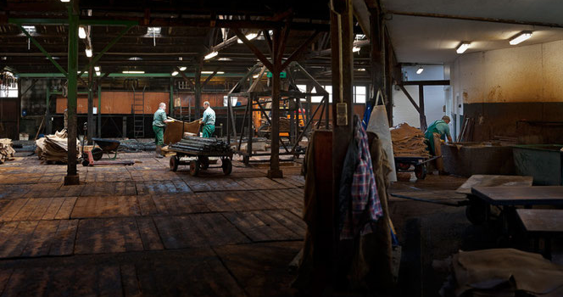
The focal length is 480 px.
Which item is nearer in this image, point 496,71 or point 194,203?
point 194,203

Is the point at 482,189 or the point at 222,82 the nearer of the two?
the point at 482,189

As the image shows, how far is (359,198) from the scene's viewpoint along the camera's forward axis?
12.7ft

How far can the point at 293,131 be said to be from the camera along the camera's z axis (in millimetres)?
16735

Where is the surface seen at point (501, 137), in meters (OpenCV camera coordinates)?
(6.76, -0.35, 14.61)

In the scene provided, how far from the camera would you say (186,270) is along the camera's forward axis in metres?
4.55

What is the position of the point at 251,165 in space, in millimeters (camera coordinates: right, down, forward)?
(-917, 529, 14485)

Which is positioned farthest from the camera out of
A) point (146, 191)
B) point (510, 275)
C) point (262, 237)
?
point (146, 191)

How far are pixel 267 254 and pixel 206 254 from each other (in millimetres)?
654

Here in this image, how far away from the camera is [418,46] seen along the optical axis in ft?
48.3

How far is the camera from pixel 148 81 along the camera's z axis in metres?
30.6

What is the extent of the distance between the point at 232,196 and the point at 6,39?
13.1 m

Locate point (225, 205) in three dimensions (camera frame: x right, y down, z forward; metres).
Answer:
(-0.94, 0.95, 7.93)

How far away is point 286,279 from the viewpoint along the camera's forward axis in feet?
14.2

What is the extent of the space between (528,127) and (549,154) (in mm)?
5329

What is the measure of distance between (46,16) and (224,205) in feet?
23.6

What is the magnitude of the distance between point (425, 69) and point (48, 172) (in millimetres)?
23237

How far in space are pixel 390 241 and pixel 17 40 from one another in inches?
691

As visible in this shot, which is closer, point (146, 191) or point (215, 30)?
point (146, 191)

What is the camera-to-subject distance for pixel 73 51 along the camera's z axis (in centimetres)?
1036

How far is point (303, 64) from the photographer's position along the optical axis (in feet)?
67.7

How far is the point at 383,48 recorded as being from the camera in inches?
375

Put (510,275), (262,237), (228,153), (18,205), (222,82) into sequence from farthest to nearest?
(222,82)
(228,153)
(18,205)
(262,237)
(510,275)
